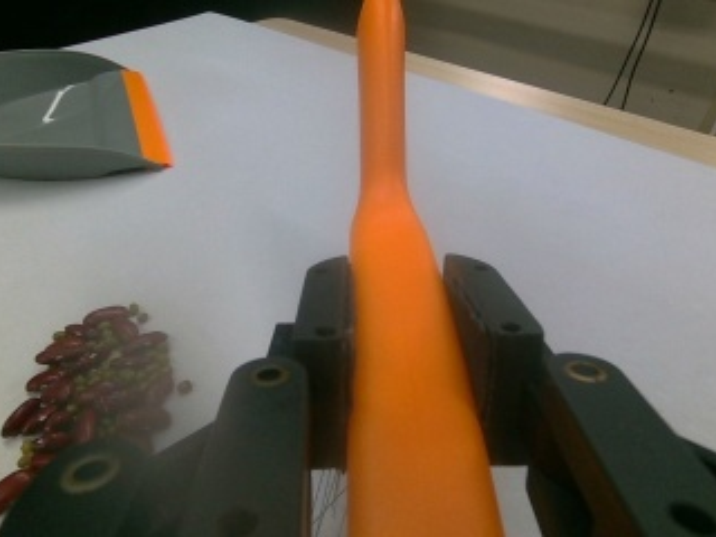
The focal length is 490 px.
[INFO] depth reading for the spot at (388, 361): 8.3 centimetres
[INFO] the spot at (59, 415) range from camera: 15.9 centimetres
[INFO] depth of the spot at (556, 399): 6.6 centimetres
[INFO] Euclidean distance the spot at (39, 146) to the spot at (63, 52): 18.5 centimetres
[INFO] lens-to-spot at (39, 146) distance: 27.2 centimetres
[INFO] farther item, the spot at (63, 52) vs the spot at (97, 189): The spot at (63, 52)
